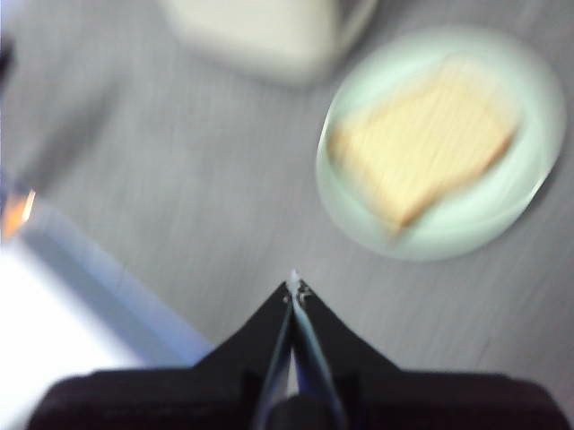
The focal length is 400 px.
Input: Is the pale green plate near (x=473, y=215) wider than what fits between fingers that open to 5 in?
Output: yes
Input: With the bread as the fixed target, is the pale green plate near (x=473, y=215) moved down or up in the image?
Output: up
